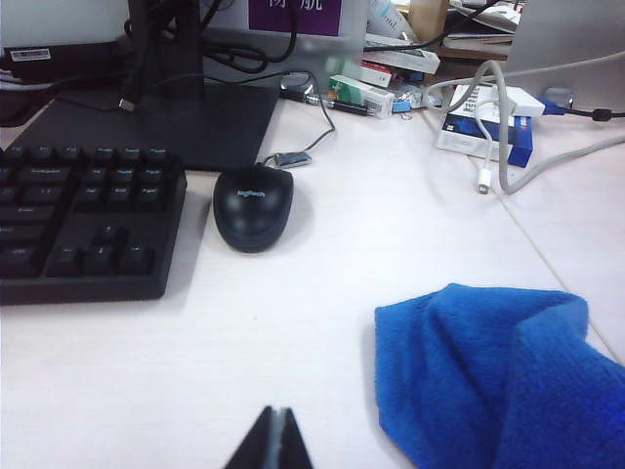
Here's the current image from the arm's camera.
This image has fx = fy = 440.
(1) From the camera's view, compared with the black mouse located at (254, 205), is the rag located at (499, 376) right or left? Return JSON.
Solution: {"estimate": "right"}
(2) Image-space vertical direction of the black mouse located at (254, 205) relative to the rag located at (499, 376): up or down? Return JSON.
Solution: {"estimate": "up"}
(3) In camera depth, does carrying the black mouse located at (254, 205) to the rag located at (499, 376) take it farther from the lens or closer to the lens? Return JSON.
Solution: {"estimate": "closer"}
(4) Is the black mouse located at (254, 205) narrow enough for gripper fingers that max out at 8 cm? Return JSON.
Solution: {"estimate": true}
